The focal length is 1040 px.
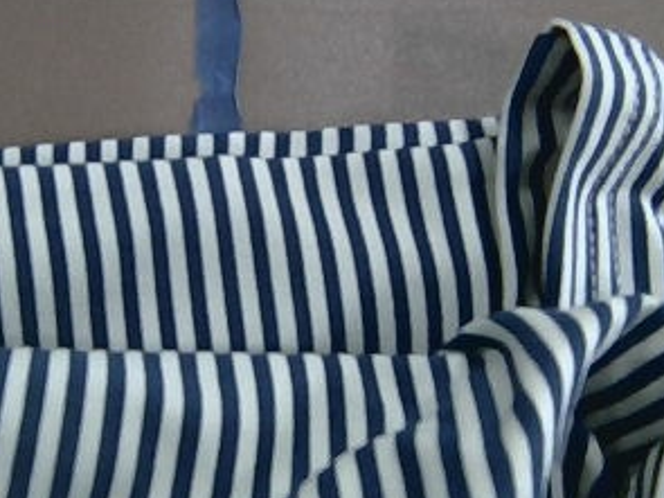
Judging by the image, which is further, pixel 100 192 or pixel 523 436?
pixel 100 192

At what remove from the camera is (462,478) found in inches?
6.43

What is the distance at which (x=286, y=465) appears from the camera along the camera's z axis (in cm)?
17.1

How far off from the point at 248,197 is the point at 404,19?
63mm

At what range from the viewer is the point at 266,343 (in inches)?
7.48

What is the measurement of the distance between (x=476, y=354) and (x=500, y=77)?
7.9cm

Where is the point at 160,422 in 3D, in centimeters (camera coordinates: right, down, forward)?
(-2.8, 2.9, 17.0)

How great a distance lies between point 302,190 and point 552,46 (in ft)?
0.169

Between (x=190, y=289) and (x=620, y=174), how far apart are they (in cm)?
8.3

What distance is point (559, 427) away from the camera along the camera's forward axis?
0.554 ft

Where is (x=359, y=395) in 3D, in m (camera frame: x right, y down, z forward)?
(0.004, 0.025, 0.179)

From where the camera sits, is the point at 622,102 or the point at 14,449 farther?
the point at 622,102

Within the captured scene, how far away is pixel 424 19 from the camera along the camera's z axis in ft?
0.771

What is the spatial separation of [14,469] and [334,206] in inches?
3.06

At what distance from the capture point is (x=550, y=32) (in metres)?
0.194

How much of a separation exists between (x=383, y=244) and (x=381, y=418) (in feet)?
0.122

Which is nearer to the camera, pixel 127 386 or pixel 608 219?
pixel 127 386

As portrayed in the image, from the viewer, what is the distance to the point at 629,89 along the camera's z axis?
0.198m

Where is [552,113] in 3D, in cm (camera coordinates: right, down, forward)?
(4.0, -2.5, 20.2)

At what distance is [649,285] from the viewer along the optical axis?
8.11 inches

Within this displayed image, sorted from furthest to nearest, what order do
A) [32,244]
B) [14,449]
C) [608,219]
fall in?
[608,219], [32,244], [14,449]

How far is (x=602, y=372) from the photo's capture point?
17.9cm

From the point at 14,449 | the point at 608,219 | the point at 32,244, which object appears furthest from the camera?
the point at 608,219
